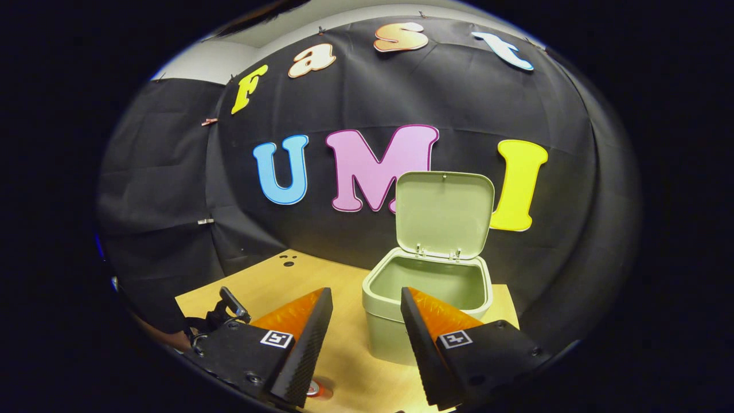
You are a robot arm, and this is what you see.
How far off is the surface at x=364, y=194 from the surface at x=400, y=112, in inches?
around 11.5 inches
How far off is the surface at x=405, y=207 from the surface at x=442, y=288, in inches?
around 9.3 inches
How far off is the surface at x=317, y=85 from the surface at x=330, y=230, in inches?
around 23.8 inches
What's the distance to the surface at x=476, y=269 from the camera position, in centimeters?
around 29.3 centimeters
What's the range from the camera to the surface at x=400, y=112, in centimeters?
around 42.2 centimeters
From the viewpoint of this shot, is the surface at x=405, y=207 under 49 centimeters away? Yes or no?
yes
